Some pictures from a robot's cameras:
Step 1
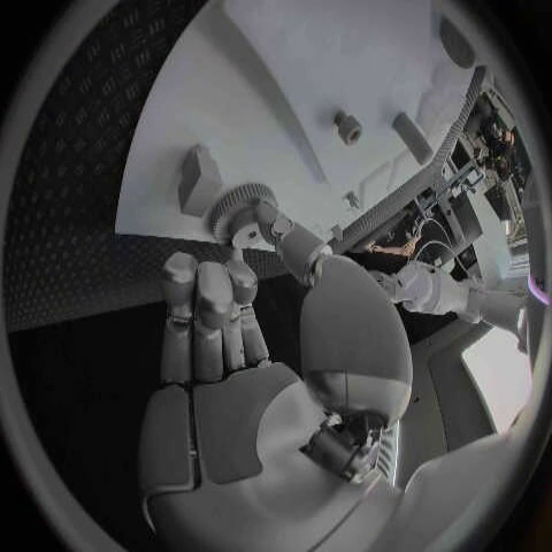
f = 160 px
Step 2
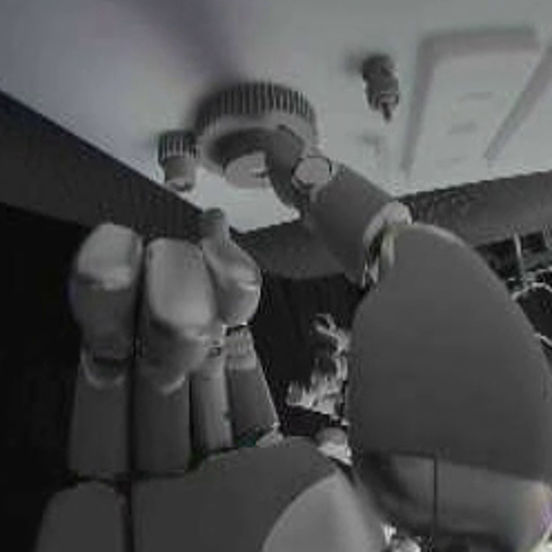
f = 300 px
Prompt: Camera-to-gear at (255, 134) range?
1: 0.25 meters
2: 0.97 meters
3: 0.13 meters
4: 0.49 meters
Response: 3

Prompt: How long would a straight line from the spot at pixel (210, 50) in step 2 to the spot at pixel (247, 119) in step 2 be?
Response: 0.03 meters.

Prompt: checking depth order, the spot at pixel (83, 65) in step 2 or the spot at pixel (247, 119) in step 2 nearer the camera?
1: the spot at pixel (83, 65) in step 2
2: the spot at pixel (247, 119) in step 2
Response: 1

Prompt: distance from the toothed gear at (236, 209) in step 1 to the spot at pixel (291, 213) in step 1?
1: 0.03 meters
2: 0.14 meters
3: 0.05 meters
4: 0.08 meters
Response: 4

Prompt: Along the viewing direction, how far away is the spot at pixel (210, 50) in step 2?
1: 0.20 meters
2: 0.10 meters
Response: 2

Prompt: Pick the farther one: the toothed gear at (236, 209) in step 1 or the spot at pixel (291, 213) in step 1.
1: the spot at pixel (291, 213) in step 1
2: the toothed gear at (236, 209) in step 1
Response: 1

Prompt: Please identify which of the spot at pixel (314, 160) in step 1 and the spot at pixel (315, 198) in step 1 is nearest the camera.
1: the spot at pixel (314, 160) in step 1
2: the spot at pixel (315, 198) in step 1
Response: 1

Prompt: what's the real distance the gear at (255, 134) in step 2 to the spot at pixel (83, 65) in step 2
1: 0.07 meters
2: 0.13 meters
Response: 1

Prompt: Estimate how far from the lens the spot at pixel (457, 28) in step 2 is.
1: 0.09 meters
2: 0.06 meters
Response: 1

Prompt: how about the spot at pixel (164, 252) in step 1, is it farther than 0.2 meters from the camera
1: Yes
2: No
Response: 2

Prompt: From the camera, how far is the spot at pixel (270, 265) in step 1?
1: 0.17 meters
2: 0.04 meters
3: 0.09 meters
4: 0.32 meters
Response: 4

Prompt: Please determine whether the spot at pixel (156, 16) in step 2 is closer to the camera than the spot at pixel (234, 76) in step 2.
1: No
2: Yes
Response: 2

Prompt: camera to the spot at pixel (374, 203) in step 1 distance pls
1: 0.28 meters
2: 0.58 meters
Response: 1

